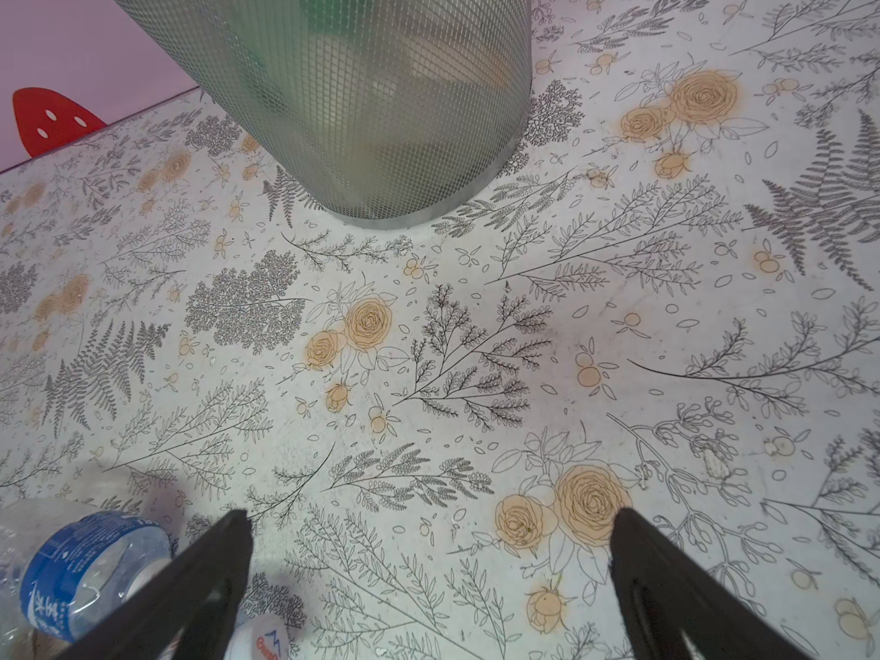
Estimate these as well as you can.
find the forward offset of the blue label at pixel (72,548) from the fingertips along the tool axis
8.0 centimetres
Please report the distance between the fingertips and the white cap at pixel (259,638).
17.7 centimetres
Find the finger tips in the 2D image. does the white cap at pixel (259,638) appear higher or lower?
lower
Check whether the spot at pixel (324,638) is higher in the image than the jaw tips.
no
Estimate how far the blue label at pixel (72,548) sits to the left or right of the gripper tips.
left 22.1 centimetres
